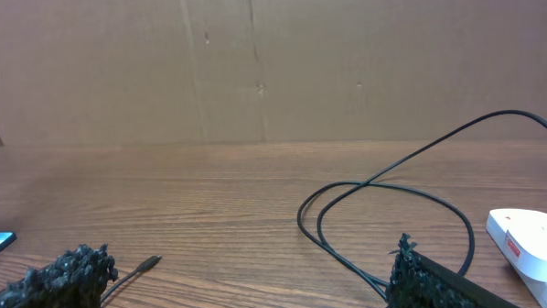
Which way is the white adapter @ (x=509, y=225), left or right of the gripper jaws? right
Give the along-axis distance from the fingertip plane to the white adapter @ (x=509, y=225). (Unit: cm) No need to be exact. approx. 18cm
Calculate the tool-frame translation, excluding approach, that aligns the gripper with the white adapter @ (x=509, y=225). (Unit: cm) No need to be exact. right: 27cm, then down: 12cm
